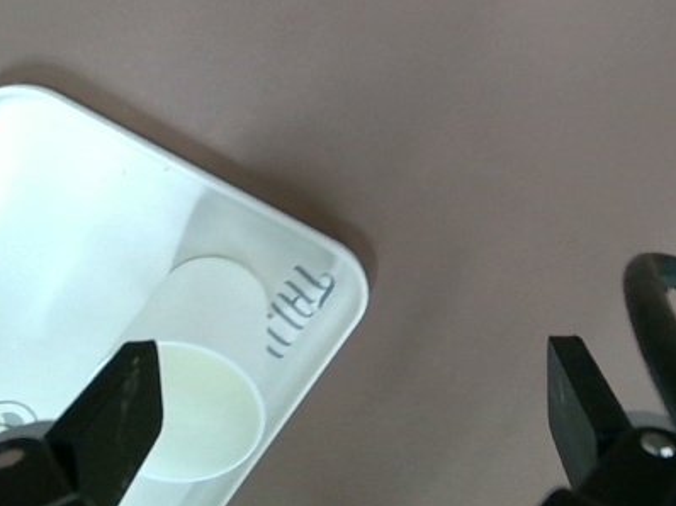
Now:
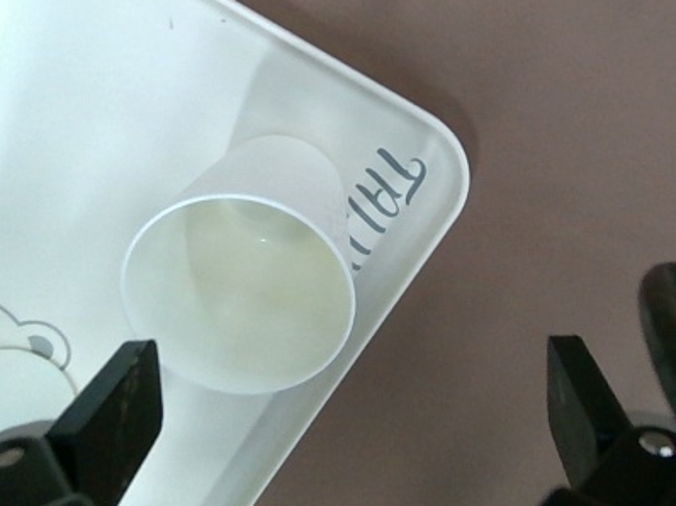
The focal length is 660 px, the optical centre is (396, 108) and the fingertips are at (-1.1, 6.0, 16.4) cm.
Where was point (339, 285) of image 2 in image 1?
[250, 399]
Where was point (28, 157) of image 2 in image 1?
[1, 274]
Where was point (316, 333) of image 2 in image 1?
[234, 434]
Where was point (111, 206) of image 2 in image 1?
[73, 310]
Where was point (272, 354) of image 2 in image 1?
[199, 448]
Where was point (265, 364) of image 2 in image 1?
[194, 458]
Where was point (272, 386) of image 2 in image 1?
[194, 477]
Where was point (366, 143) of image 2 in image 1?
[285, 261]
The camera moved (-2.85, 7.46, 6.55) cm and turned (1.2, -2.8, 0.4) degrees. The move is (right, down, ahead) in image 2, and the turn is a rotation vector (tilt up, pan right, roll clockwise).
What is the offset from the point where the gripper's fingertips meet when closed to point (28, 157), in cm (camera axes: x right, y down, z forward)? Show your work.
Same point in image 1: (1, 274)
Lens distortion: small
Corrected for the turn = (1, 274) rotated by (-1.2, 2.8, -0.4) degrees = (43, 287)
Parallax in y = 287 − 157 = 130 px
Pixels from centre = 287 − 108 = 179 px
Depth = (focal length × move down − pixels from centre × move ahead) / parallax = (660 × 7.46 − 179 × 6.55) / 130 = (4923.6 − 1172.45) / 130 = 3751.15 / 130 = 28.9 cm
Right of the camera ≈ -16.3 cm
Down from the camera ≈ 2.2 cm
Offset = (right, down, depth) − fingertips = (-16.3, 2.2, 28.9) − (-1.1, 6.0, 16.4) = (-15.2, -3.8, 12.5) cm
Between the fingers? no
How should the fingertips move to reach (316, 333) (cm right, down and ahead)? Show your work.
Same point in image 1: (234, 434)
Lens distortion: small
Corrected for the turn = (234, 434) rotated by (-1.2, 2.8, -0.4) degrees = (269, 449)
Parallax in y = 449 − 333 = 116 px
Pixels from centre = 449 − 108 = 341 px
Depth = (focal length × move down − pixels from centre × move ahead) / parallax = (660 × 7.46 − 341 × 6.55) / 116 = (4923.6 − 2233.55) / 116 = 2690.05 / 116 = 23.2 cm
Right of the camera = (x − centre x) × depth / focal length = (316 − 396) × 23.2 / 660 = -2.8 cm
Down from the camera = (y − centre y) × depth / focal length = (333 − 108) × 23.2 / 660 = 7.9 cm
Offset = (right, down, depth) − fingertips = (-2.8, 7.9, 23.2) − (-1.1, 6.0, 16.4) = (-1.7, 1.9, 6.8) cm
Between the fingers? no
